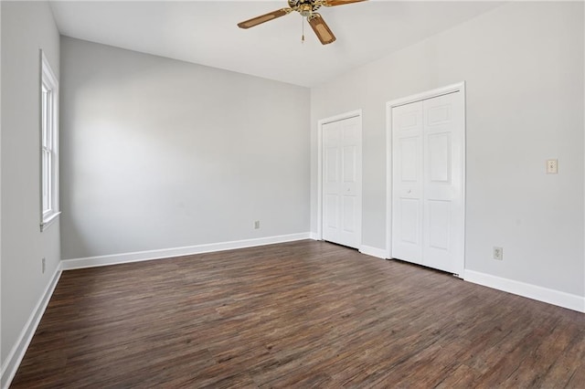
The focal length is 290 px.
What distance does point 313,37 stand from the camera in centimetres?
343

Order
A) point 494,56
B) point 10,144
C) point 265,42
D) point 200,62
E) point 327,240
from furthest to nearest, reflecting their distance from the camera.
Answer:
point 327,240 > point 200,62 > point 265,42 > point 494,56 > point 10,144

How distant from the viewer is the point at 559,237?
2484mm

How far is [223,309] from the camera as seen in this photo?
242 cm

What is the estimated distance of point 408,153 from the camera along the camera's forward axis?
3732 mm

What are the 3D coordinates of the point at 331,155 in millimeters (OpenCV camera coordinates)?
(660, -660, 4969)

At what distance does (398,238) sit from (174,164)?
10.6 feet

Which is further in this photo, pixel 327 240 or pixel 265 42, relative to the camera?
pixel 327 240

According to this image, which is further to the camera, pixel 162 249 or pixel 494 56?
pixel 162 249

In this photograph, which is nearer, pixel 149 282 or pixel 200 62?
pixel 149 282

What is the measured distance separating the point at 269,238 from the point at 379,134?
2.41 metres

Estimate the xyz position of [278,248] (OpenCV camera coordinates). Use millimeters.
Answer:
(-222, 852, 4586)

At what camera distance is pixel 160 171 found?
400 cm

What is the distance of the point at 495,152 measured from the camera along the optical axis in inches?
113

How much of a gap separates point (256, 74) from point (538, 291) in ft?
14.5

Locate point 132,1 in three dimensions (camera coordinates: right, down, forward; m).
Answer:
(-1.49, -1.80, 2.73)

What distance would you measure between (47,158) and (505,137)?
4.60m

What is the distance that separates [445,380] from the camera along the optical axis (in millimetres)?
1537

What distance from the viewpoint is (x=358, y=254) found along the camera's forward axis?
4234 mm

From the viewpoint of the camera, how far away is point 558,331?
205 centimetres

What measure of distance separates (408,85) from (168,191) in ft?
11.3

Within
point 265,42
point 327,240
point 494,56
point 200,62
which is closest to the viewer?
point 494,56

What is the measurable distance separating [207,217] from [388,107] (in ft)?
9.84
